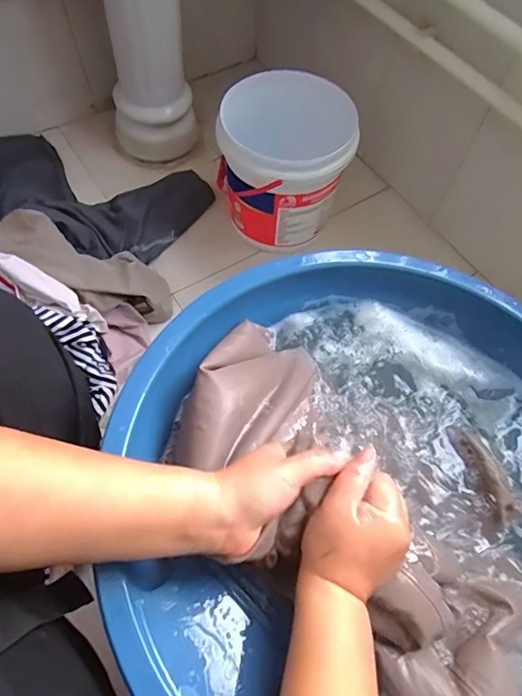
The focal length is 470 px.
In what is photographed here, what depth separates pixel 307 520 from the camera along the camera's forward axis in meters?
0.352

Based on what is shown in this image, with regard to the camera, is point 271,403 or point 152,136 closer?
point 271,403

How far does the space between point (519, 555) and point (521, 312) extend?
0.802 ft

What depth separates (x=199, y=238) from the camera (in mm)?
1041

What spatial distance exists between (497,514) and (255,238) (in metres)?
0.715

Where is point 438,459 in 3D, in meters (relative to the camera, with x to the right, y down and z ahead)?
(0.180, 0.113, 0.474)

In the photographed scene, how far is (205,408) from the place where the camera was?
40.9 centimetres

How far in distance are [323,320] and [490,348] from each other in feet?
0.619

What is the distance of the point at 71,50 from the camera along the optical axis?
1072 mm

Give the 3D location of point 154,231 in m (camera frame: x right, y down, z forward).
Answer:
(-0.244, -0.267, 1.072)

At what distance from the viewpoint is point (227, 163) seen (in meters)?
0.928

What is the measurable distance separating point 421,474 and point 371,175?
0.878 m

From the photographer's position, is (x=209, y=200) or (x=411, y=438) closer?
(x=411, y=438)

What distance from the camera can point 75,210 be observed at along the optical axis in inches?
39.85

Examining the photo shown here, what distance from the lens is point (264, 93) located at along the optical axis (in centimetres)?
87.7

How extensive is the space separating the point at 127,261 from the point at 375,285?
0.553 m

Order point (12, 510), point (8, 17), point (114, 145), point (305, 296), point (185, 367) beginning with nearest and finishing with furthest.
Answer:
1. point (12, 510)
2. point (185, 367)
3. point (305, 296)
4. point (8, 17)
5. point (114, 145)

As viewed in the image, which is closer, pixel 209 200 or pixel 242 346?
pixel 242 346

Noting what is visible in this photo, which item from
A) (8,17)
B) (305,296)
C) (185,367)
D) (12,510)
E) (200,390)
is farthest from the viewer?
(8,17)

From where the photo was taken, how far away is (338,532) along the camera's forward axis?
32.9 cm

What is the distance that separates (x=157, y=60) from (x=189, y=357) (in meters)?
0.802

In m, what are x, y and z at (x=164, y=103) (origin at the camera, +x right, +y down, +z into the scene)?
(-0.216, -0.546, 1.047)

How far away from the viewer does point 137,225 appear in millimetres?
1003
